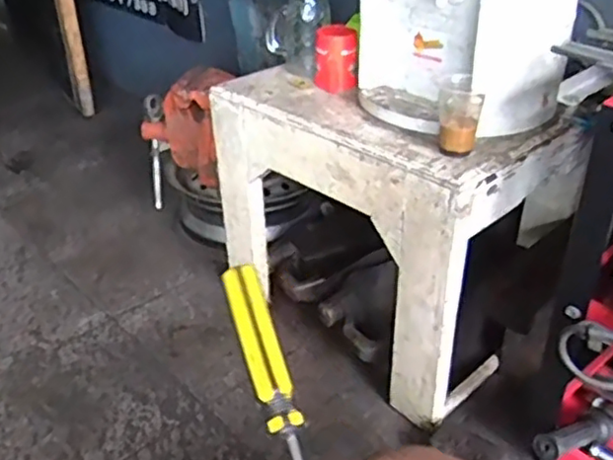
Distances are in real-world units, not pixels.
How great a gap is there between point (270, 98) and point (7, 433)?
64.8 centimetres

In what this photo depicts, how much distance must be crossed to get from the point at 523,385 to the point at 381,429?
22.7cm

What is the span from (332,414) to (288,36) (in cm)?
62.7

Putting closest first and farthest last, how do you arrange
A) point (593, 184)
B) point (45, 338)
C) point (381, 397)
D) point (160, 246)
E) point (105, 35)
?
point (593, 184) → point (381, 397) → point (45, 338) → point (160, 246) → point (105, 35)

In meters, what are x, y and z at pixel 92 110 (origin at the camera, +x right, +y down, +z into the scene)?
(-0.653, -0.365, 2.000)

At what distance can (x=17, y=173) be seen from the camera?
168.4 cm

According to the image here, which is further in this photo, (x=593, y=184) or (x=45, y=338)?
(x=45, y=338)

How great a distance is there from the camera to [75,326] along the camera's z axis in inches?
47.37

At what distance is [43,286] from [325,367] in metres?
0.605

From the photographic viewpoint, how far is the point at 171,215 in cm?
149.2

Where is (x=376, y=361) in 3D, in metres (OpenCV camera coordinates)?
(0.115, 0.215, 1.073)

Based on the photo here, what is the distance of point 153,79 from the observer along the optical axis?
1.985 metres

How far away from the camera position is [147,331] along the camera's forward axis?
3.936 ft

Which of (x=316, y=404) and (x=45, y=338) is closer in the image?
(x=316, y=404)

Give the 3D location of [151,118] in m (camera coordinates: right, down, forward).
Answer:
(-0.329, -0.236, 1.394)

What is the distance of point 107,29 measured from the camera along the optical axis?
2.084 metres

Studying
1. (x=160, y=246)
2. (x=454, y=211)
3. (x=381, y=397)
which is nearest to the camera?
(x=454, y=211)

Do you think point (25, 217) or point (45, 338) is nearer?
point (45, 338)

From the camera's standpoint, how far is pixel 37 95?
2.110m

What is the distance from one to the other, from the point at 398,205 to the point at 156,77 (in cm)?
132.4

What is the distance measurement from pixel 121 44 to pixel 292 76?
1.152m

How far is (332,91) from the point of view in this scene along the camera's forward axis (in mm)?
1049

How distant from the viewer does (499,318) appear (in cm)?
92.0
